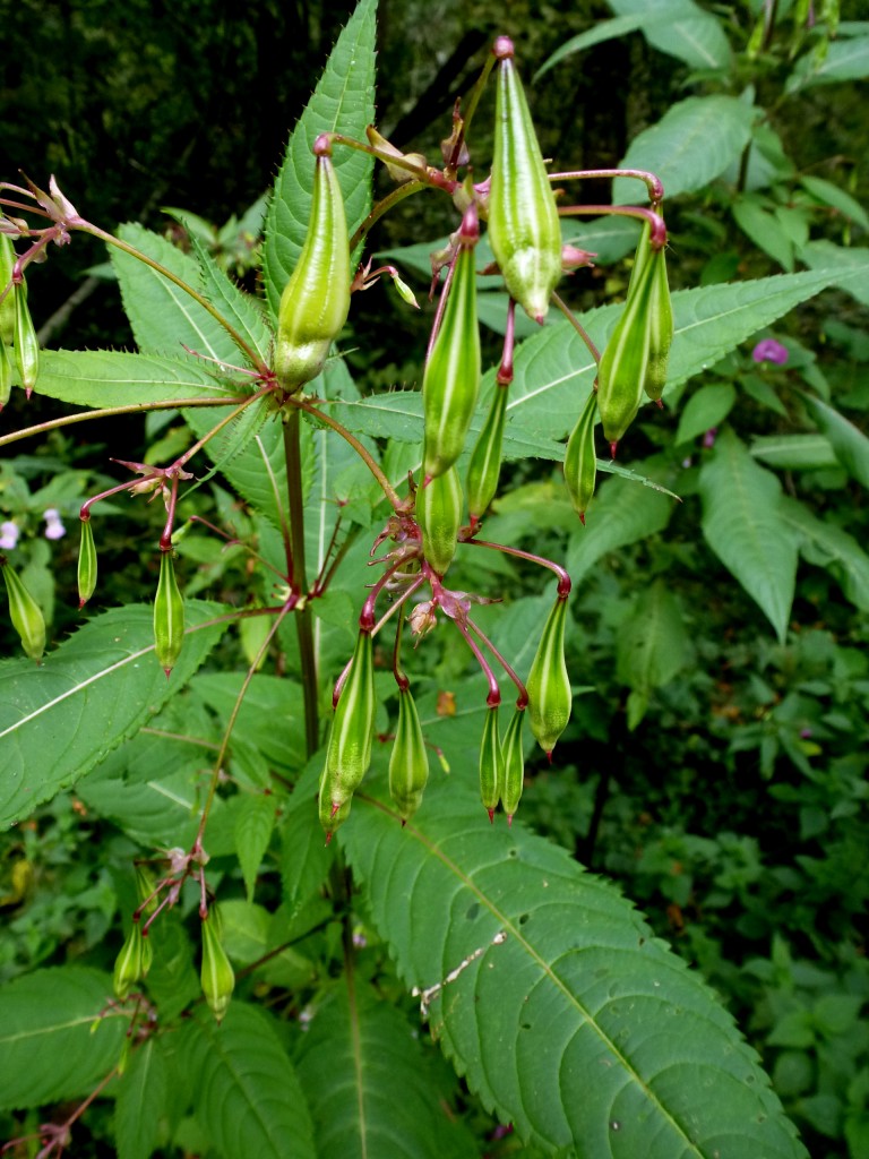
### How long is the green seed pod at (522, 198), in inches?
1.1 inches

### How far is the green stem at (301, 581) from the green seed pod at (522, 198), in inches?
3.5 inches

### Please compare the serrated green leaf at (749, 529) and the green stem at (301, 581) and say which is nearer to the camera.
The green stem

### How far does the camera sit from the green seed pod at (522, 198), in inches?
3.9 inches

